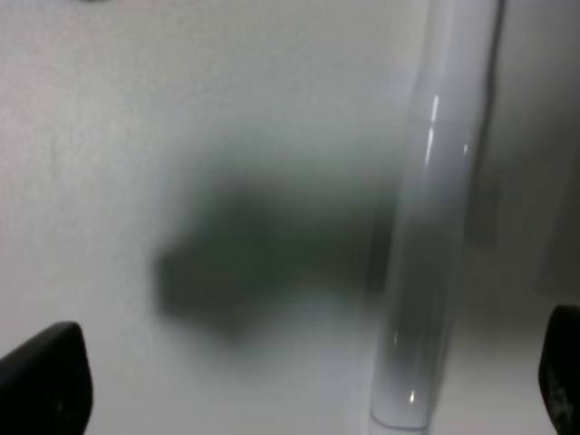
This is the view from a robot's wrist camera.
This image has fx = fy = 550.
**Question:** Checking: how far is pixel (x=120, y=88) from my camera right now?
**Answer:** 0.132 metres

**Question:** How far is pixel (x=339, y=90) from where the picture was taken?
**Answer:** 0.134 metres

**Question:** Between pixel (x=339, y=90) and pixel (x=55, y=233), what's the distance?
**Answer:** 0.081 metres

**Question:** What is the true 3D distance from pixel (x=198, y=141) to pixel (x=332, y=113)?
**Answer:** 0.034 metres

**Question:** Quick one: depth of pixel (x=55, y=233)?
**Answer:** 0.143 metres

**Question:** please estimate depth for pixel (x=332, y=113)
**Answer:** 0.136 metres

